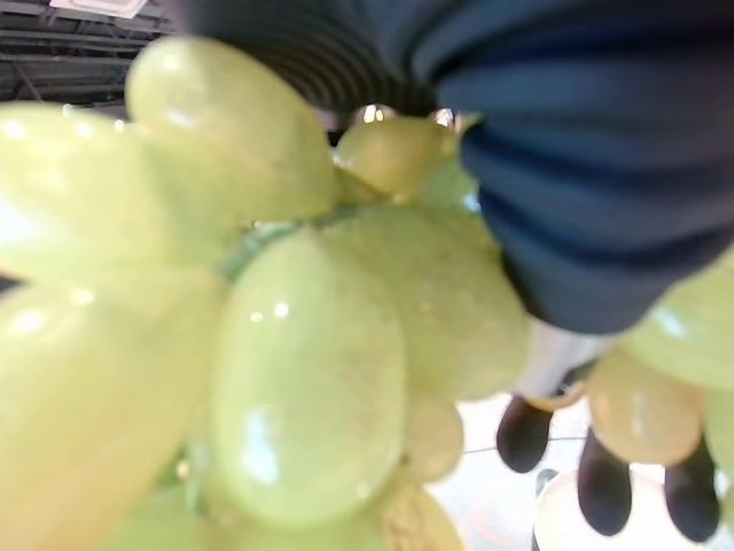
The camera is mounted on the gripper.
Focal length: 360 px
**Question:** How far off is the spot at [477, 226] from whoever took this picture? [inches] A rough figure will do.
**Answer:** About 3 inches.

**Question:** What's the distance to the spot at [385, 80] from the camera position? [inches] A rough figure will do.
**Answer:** The camera is 3 inches from the spot at [385, 80].

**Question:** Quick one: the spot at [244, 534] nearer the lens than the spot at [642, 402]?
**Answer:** Yep.

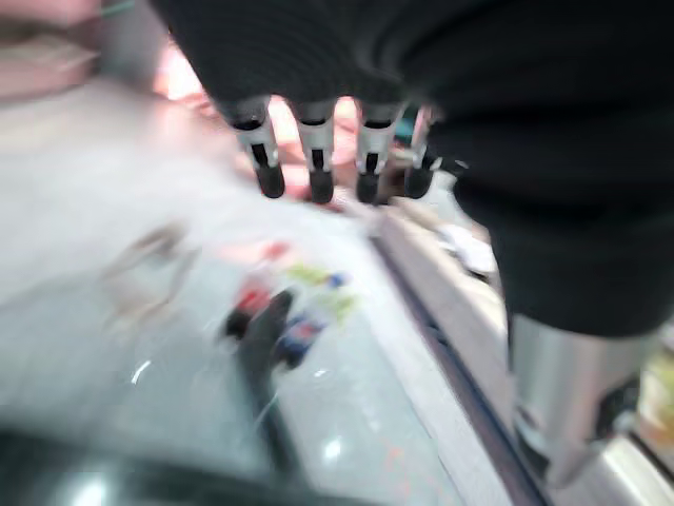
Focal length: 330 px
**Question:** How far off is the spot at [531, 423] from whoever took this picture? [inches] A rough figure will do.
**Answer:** About 3 inches.

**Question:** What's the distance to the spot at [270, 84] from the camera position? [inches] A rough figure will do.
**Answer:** The camera is 3 inches from the spot at [270, 84].

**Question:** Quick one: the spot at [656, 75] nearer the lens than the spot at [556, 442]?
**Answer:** Yep.

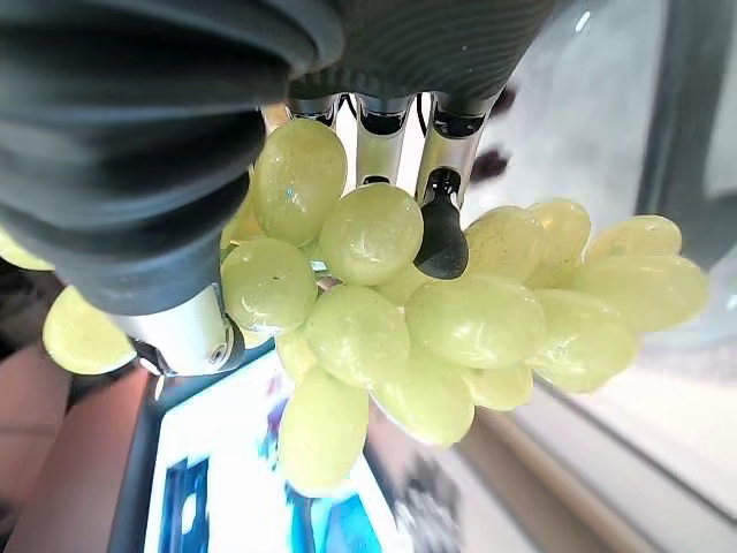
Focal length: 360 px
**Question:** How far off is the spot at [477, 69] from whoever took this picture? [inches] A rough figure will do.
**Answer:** About 3 inches.

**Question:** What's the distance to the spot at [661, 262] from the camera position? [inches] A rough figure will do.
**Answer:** The camera is 4 inches from the spot at [661, 262].

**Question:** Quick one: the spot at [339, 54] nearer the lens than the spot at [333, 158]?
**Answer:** Yep.

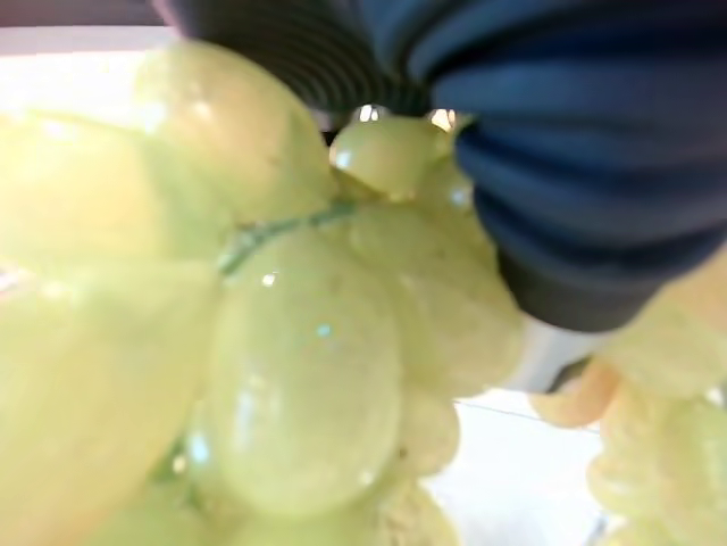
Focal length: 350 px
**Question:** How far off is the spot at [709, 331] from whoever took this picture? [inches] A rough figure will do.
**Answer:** About 3 inches.

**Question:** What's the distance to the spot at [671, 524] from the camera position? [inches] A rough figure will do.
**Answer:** The camera is 3 inches from the spot at [671, 524].

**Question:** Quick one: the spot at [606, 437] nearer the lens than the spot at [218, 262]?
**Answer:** Nope.

